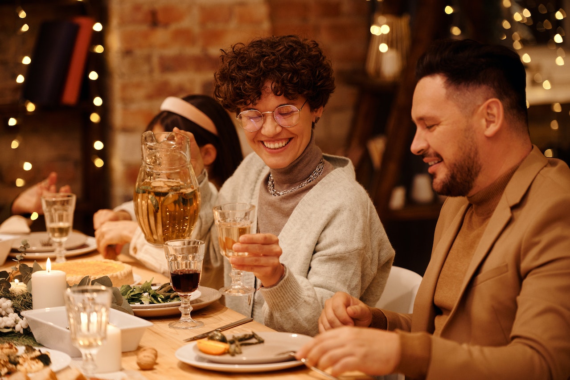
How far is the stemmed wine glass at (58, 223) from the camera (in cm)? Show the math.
Edges: (59, 192), (59, 262)
Real size ≈ 16.2 cm
Size in the image = 262 - 192 = 70 px
Focal length ≈ 1210 px
Distance = focal length * real size / size in the image = 1210 * 16.2 / 70 = 280.0 cm
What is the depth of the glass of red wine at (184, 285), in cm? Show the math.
Edges: (184, 239), (184, 329)
Real size ≈ 16.5 cm
Size in the image = 329 - 239 = 90 px
Distance = focal length * real size / size in the image = 1210 * 16.5 / 90 = 221.8 cm
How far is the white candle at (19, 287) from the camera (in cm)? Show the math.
Edges: (9, 288), (26, 288)
Real size ≈ 3.3 cm
Size in the image = 26 - 9 = 17 px
Distance = focal length * real size / size in the image = 1210 * 3.3 / 17 = 234.9 cm
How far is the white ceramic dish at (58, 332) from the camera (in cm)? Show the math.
Edges: (22, 316), (151, 322)
Real size ≈ 22.5 cm
Size in the image = sqrt((151 - 22)^2 + (322 - 316)^2) = 129 px
Distance = focal length * real size / size in the image = 1210 * 22.5 / 129 = 211.0 cm
